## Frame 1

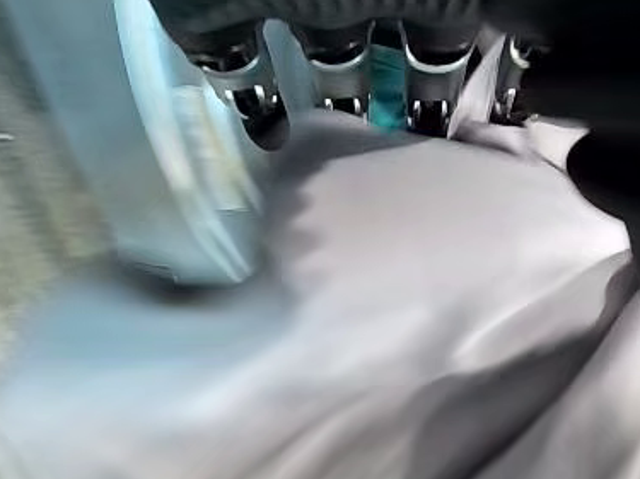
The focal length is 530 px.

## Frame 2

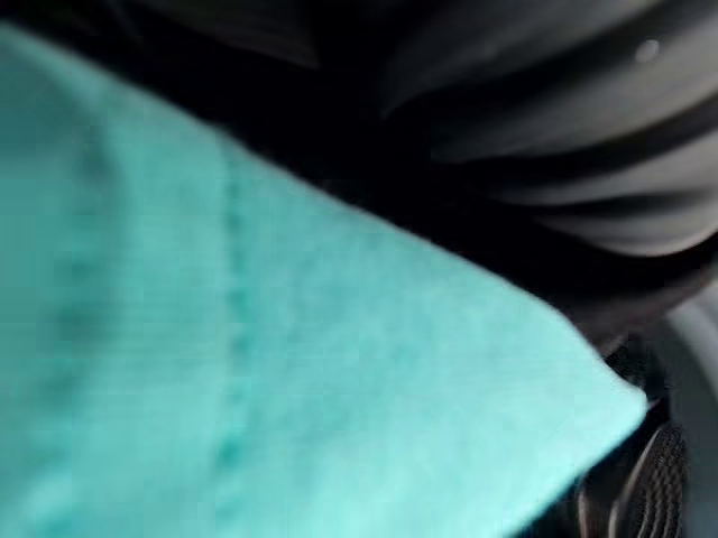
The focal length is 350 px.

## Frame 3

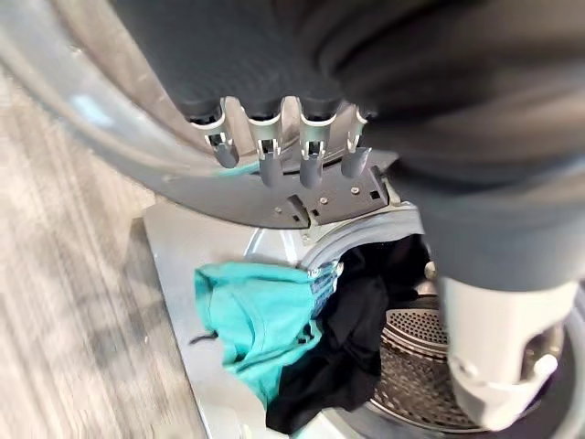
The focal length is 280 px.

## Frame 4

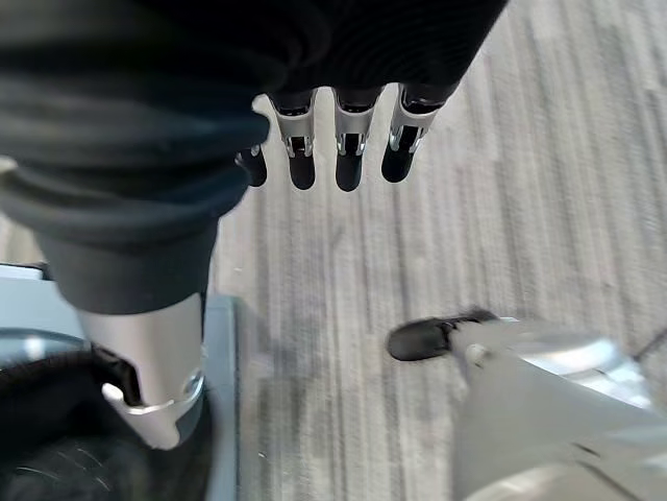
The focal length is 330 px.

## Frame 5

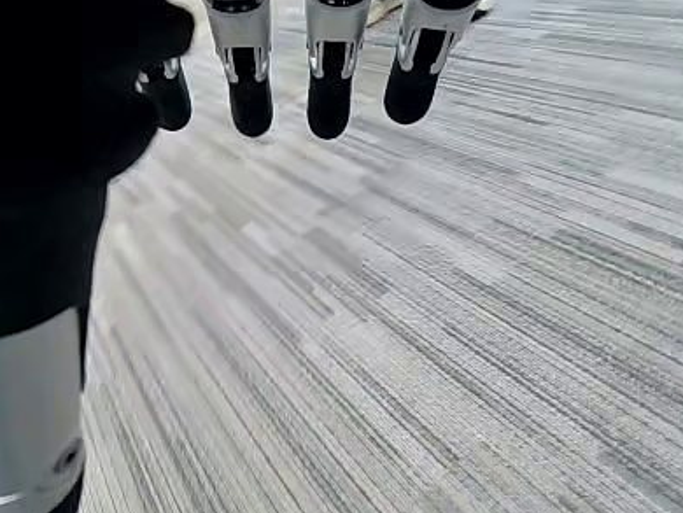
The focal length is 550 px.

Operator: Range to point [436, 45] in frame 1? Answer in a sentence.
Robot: Its depth is about 4.7 inches.
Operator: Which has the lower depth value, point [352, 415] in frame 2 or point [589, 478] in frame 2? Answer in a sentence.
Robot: Point [352, 415] in frame 2 is nearer the lens.
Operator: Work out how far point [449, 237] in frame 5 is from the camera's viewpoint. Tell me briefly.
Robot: Looks like 30.9 inches.
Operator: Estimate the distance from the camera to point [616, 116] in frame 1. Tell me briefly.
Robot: 2.2 inches, roughly.
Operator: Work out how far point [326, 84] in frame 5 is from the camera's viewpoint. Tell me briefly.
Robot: Maybe 6.7 inches.
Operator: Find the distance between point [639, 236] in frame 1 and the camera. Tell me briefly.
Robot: About 2.5 inches from the camera.
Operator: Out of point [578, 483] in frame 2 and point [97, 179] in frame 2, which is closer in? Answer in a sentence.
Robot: The closer one is point [97, 179] in frame 2.
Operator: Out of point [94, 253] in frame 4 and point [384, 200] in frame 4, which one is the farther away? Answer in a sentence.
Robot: Point [384, 200] in frame 4 sits farther back.
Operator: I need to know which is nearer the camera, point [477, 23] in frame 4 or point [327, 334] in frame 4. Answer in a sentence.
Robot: Point [477, 23] in frame 4 is in front.
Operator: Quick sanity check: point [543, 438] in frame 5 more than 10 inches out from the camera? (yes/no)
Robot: Yes
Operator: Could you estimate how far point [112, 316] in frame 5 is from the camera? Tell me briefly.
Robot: About 33.9 inches from the camera.
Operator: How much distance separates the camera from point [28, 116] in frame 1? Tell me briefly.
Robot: Approximately 20.7 inches.
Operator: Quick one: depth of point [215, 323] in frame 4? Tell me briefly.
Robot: 23.3 inches from the camera.
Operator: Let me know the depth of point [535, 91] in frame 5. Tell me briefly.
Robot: 37.6 inches.
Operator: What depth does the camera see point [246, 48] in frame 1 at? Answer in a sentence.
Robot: It's 4.9 inches away.
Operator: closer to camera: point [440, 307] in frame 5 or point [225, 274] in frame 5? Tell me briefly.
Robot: Going with point [440, 307] in frame 5.
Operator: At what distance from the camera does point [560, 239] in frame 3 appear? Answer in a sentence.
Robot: It's about 2.2 inches away.
